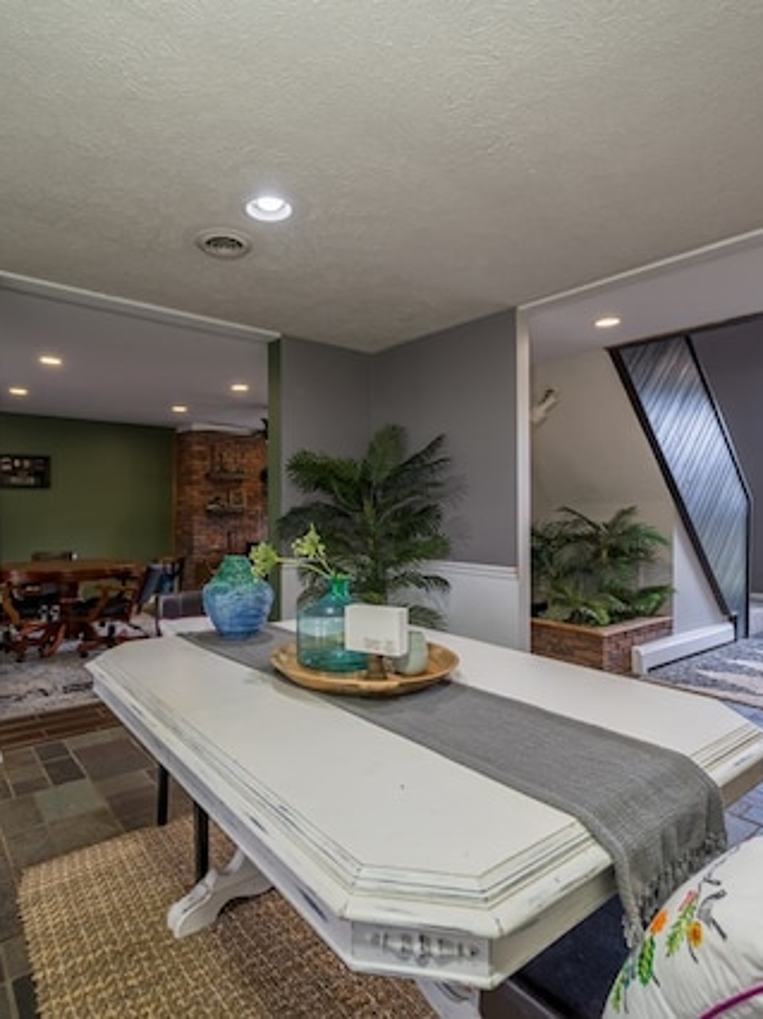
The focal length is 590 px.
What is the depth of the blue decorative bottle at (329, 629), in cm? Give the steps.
Edge pixels: (336, 575), (336, 673)
Real span ≈ 26.1 cm
Span in the image = 673 - 575 = 98 px
Depth = focal length * real span / span in the image = 590 * 26.1 / 98 = 157.1 cm
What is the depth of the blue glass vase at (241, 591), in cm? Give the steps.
Edge pixels: (237, 554), (237, 639)
Real span ≈ 28.4 cm
Span in the image = 639 - 554 = 85 px
Depth = focal length * real span / span in the image = 590 * 28.4 / 85 = 197.1 cm
